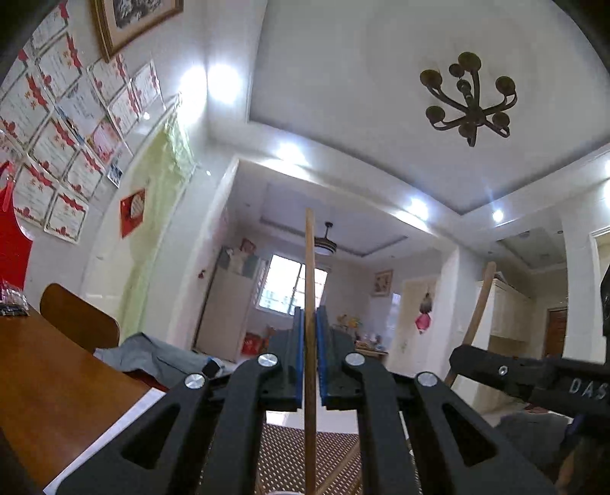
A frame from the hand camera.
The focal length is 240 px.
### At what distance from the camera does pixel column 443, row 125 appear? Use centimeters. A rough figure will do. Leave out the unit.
114

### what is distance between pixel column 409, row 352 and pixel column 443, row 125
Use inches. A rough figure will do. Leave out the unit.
130

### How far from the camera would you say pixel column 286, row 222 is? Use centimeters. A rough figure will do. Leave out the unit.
452

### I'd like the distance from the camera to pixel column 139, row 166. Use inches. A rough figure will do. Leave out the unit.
49

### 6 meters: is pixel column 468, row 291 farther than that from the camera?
nope

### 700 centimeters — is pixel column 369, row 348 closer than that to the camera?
yep

